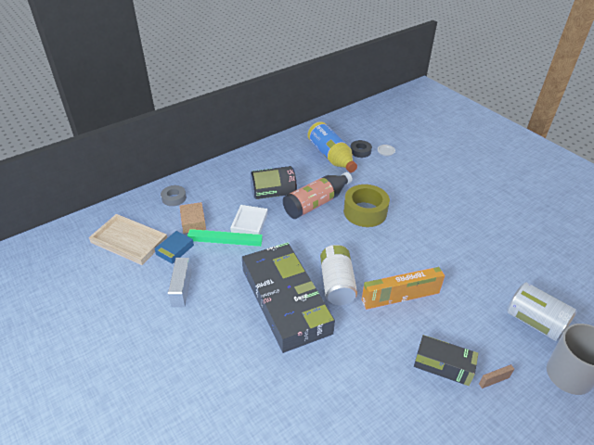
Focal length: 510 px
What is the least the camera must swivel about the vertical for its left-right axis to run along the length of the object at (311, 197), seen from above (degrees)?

39 degrees

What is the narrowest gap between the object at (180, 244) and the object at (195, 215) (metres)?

0.016m

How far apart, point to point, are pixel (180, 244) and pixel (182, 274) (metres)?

0.120m

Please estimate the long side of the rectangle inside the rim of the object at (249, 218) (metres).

0.075m

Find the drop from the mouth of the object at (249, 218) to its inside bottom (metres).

0.012m

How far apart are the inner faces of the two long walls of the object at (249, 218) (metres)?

0.059m

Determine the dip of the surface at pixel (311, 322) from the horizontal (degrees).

1 degree

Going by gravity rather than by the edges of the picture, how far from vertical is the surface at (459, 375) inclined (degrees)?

0 degrees

